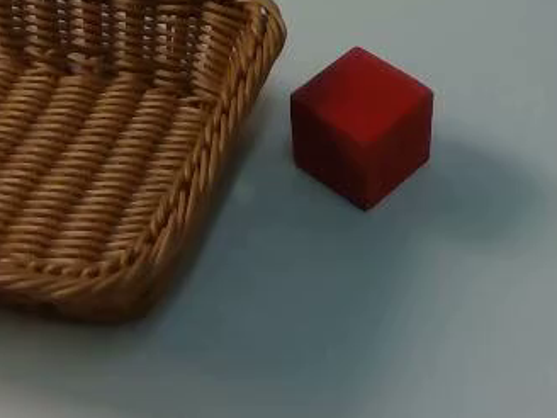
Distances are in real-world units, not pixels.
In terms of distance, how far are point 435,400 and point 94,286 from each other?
0.150 metres

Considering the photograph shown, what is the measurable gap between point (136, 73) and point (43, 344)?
0.542 feet

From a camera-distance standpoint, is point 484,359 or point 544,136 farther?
point 544,136

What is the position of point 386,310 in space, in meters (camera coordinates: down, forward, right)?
(0.046, 0.467, 0.049)

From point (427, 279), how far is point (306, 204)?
0.242 ft

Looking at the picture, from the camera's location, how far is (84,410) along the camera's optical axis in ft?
1.450

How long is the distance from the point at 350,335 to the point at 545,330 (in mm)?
86

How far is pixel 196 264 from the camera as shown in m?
0.491

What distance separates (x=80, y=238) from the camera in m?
0.486

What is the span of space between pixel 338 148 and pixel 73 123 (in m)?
0.147

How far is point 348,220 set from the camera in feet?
1.654

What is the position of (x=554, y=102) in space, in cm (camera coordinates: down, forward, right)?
(-5.7, 55.1, 14.8)

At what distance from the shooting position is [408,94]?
0.491m

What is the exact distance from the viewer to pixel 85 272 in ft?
1.394

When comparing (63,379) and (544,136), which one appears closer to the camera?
(63,379)

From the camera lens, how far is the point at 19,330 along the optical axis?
471 mm

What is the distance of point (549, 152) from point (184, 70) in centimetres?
19.4

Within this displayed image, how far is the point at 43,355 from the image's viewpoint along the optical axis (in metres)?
0.462

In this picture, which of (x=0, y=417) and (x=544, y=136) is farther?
(x=544, y=136)

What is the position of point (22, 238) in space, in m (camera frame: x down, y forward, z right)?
(0.014, 0.488, -0.119)

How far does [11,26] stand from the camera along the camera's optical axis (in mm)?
572
